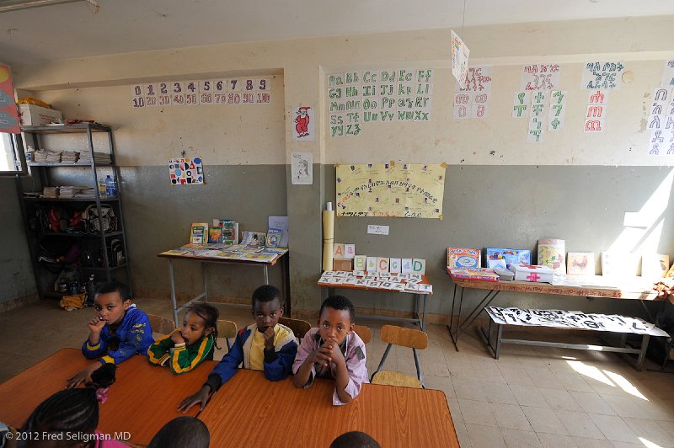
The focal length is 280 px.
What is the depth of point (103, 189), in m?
3.432
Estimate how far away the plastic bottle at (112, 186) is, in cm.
350.8
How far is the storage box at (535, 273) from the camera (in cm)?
249.6
